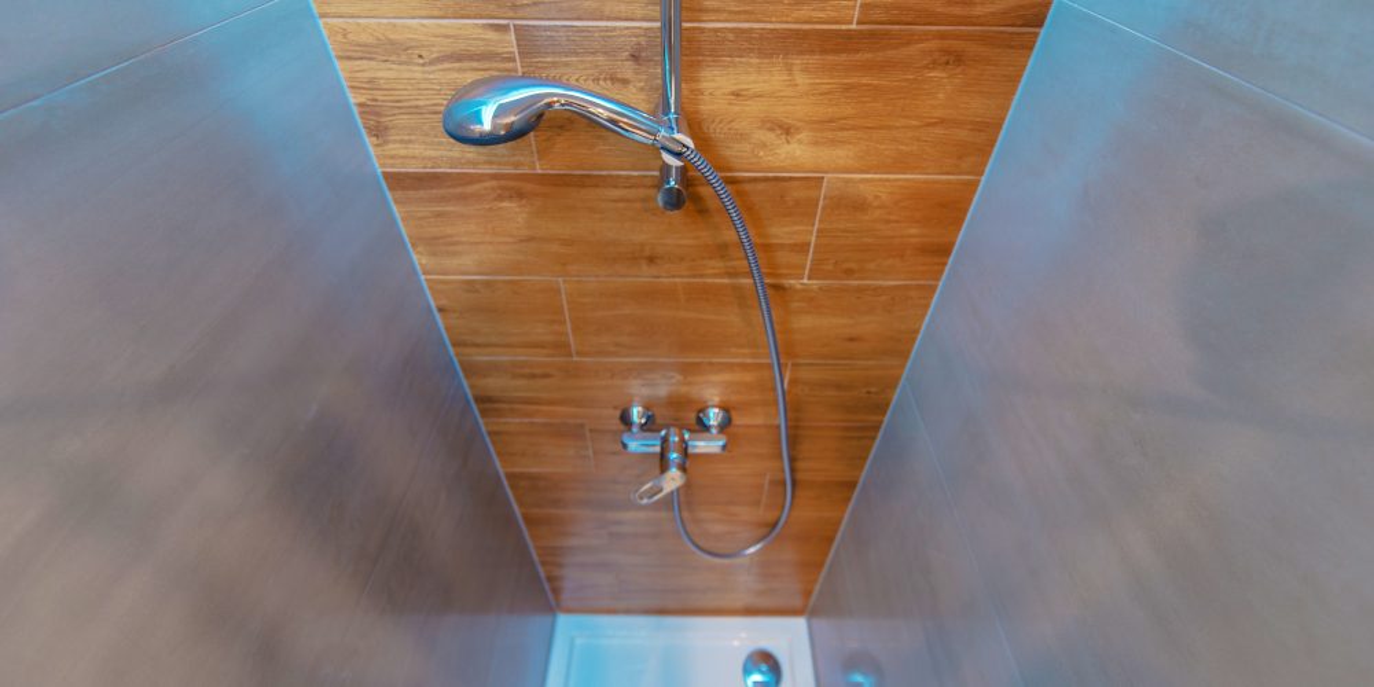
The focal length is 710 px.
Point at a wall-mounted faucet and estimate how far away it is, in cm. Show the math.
Location: (671, 447)
Opposite edges: (629, 495), (728, 419)
Span in the image = sqrt((728 - 629)^2 + (495 - 419)^2) = 125 px
Actual span ≈ 23.7 cm
Depth = focal length * actual span / span in the image = 710 * 23.7 / 125 = 134.6 cm
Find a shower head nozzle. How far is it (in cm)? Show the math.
Location: (529, 107)
Opposite edges: (444, 107), (669, 132)
Span in the image = sqrt((669 - 444)^2 + (132 - 107)^2) = 226 px
Actual span ≈ 25.7 cm
Depth = focal length * actual span / span in the image = 710 * 25.7 / 226 = 80.7 cm
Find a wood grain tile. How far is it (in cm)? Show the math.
Location: (767, 91)
Opposite edges: (524, 66), (1010, 99)
Span in the image = sqrt((1010 - 524)^2 + (99 - 66)^2) = 487 px
Actual span ≈ 66.1 cm
Depth = focal length * actual span / span in the image = 710 * 66.1 / 487 = 96.4 cm
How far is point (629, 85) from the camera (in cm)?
95.8
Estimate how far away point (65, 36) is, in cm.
59.7
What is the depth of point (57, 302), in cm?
57.4
